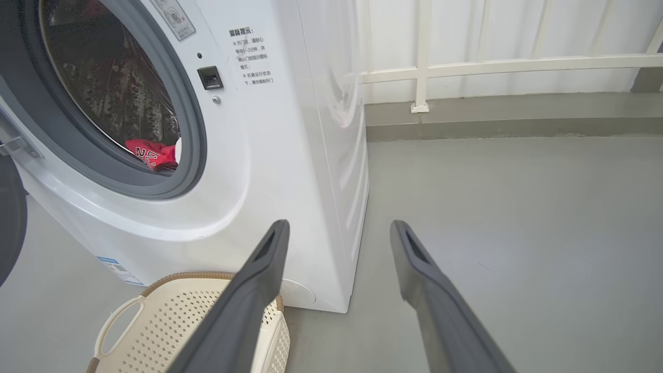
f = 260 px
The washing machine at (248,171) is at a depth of 29 cm.
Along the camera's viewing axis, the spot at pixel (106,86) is 48 cm out.
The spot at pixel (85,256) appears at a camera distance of 78 cm.
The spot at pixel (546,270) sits 49 cm from the camera.
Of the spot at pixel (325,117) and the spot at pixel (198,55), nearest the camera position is the spot at pixel (198,55).
